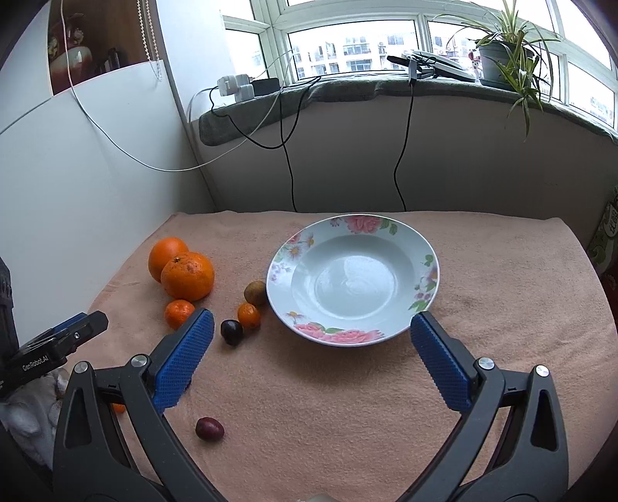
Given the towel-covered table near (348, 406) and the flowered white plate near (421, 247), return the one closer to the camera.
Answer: towel-covered table
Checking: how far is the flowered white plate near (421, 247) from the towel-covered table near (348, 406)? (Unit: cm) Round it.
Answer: 18
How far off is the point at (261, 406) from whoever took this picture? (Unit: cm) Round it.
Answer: 17
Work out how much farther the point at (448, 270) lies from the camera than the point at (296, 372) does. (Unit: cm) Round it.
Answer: 5
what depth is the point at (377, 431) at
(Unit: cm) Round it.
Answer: 13
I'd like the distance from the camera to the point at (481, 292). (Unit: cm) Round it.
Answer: 21
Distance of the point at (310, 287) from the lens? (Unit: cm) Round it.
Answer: 26
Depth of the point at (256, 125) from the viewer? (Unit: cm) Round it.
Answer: 45
